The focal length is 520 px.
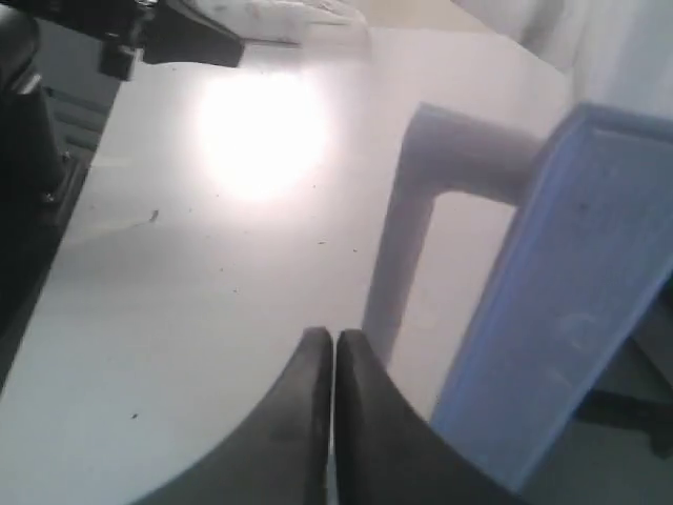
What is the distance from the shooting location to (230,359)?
343mm

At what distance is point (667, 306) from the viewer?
331 millimetres

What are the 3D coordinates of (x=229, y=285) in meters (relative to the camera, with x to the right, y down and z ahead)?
(-0.081, 0.042, 0.400)

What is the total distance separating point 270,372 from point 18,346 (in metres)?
0.159

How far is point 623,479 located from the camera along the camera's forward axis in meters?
0.301

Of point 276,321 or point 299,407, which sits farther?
point 276,321

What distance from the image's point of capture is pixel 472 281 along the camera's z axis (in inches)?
16.94

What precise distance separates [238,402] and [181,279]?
0.122 meters

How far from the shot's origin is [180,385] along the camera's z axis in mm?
322

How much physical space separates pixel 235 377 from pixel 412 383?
11.6 centimetres

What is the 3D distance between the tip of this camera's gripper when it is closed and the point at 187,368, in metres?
0.240

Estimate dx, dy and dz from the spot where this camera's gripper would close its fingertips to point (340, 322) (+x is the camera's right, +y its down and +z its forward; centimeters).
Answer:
(0.4, 3.6, 26.3)

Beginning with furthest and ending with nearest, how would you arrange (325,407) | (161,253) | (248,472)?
(161,253)
(325,407)
(248,472)

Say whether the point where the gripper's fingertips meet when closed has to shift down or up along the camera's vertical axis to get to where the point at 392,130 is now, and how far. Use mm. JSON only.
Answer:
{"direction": "up", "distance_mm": 161}

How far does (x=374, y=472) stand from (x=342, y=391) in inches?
1.18

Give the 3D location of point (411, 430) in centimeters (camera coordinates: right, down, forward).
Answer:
(1.1, 3.0, 7.7)

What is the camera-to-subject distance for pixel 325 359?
0.099 m

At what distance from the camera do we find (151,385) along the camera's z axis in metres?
0.320

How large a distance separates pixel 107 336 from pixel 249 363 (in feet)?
0.317

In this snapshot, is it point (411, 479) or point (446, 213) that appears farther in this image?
point (446, 213)

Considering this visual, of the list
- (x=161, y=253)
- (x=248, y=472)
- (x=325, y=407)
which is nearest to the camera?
(x=248, y=472)

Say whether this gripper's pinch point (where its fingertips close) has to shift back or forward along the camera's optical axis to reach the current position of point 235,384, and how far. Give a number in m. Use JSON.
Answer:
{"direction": "forward", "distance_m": 0.207}

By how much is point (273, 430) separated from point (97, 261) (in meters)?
0.372

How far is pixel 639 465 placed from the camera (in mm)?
309

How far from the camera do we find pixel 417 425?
0.079 m

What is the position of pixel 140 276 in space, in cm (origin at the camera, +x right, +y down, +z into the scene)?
(-14.9, 3.4, 39.7)

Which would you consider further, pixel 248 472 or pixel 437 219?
pixel 437 219
